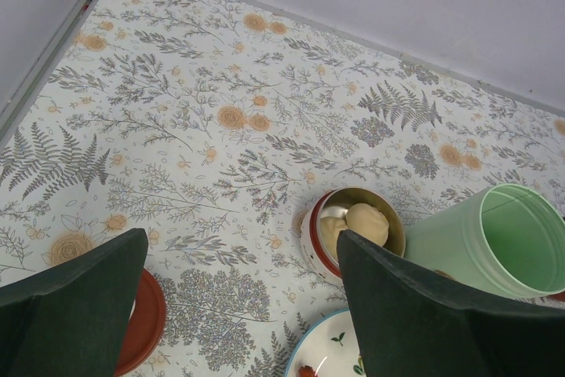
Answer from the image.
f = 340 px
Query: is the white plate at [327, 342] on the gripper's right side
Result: yes
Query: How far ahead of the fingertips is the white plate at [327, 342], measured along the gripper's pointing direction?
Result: approximately 30 mm
